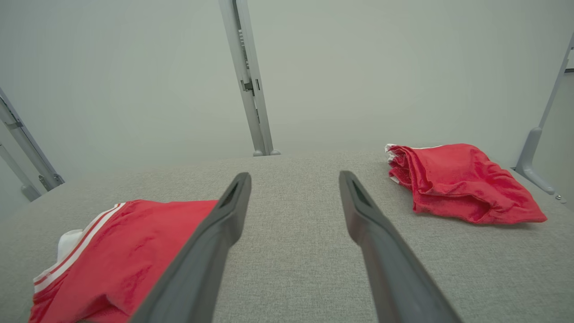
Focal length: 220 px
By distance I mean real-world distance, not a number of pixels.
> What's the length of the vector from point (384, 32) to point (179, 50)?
Estimated: 25.0 in.
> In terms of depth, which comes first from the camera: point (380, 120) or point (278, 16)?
Pretty sure it's point (278, 16).
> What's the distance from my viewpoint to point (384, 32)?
24.4 in from the camera.
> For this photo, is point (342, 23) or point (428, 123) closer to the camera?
Point (342, 23), it seems.
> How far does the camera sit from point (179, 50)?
28.0 in or so.
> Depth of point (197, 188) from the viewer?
It's 16.6 in away.
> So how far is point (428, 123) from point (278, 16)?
It's about 23.0 in.
